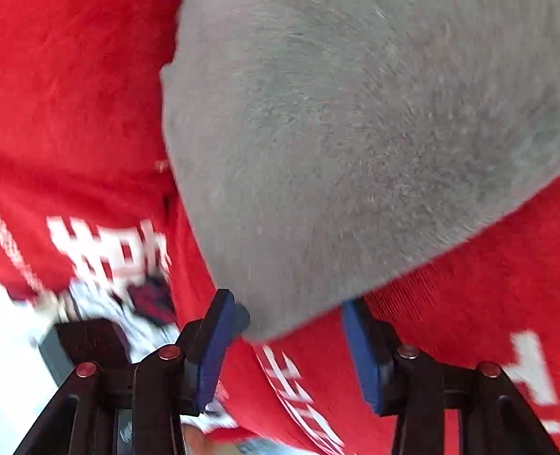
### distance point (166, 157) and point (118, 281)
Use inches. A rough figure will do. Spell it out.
Fourteen inches.

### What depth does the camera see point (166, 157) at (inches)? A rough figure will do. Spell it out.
Sixteen inches.

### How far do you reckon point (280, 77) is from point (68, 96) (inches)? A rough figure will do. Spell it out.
Ten inches.

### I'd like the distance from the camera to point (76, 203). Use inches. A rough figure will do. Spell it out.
Fifteen inches.

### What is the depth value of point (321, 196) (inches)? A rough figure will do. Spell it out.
Five inches.

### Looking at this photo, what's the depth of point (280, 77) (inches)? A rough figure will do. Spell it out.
Five inches.

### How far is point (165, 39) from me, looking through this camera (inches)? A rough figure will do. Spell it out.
Nine inches.

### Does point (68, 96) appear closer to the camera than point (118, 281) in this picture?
Yes.

